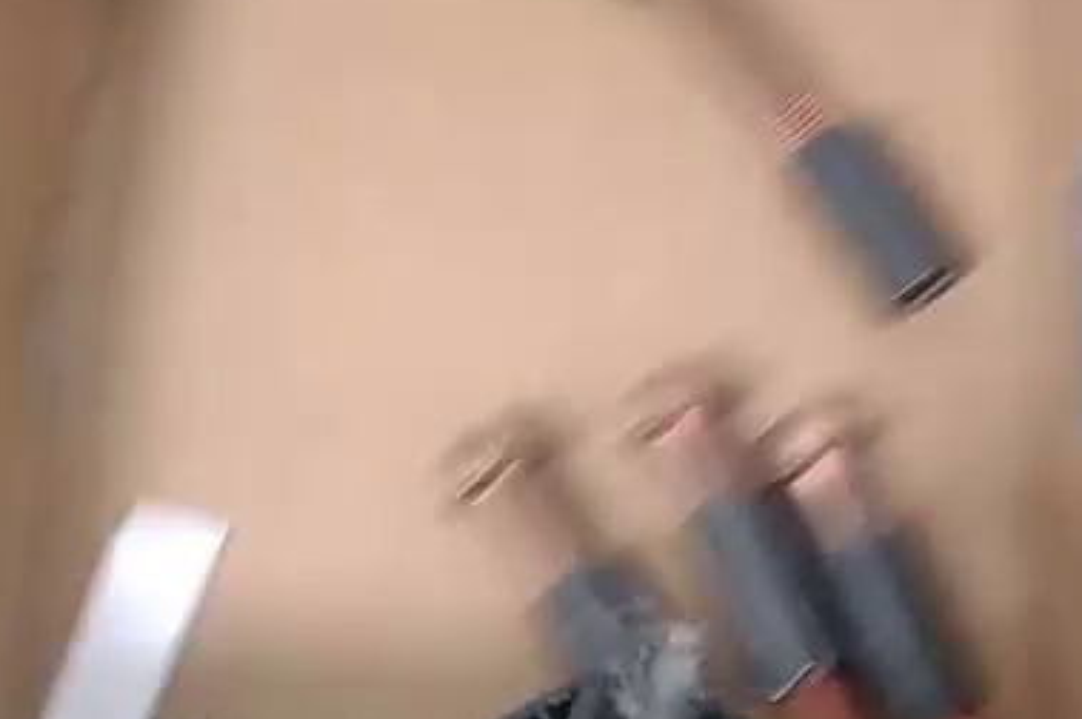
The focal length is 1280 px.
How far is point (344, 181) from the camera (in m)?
0.25
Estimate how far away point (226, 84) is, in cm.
25.0
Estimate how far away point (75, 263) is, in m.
0.24
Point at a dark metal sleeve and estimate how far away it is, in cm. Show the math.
Position in the image: (857, 184)
Opposite edges: (845, 236), (911, 190)
Apparent size = √((911 − 845)² + (236 − 190)²) = 80 px
Actual size ≈ 1.4 cm
Depth = focal length × actual size / apparent size = 1280 × 1.4 / 80 = 22.4 cm
